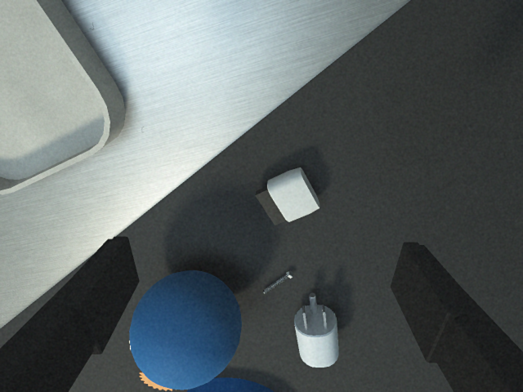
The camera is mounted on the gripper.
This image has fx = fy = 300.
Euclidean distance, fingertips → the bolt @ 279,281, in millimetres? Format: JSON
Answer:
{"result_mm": 97}
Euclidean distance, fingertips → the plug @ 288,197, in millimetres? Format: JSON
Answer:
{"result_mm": 52}
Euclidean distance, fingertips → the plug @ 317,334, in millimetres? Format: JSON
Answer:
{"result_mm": 112}
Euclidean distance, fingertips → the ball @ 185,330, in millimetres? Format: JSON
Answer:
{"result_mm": 74}
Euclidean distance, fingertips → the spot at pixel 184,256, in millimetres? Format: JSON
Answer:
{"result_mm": 105}
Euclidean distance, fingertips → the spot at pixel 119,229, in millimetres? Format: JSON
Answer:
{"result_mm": 125}
